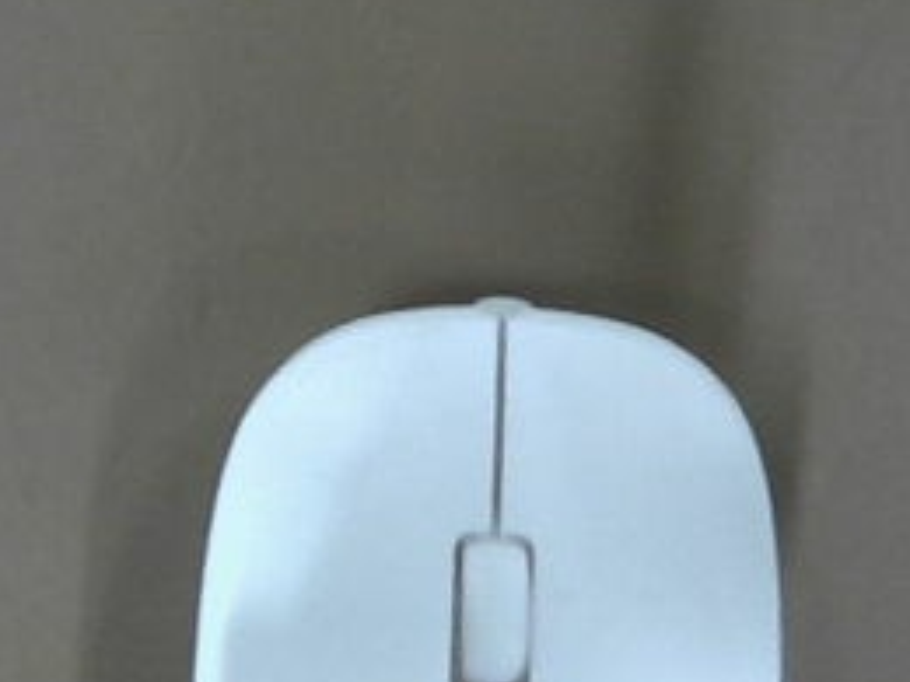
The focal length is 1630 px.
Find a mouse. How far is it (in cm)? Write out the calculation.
Pixel: (488, 680)
Edge pixels: (197, 655), (778, 655)
Span in the image = 778 - 197 = 581 px
Physical span ≈ 5.8 cm
Depth = focal length × physical span / span in the image = 1630 × 5.8 / 581 = 16.3 cm
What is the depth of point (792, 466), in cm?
17.4
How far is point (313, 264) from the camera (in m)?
0.170
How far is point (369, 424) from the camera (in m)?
0.161
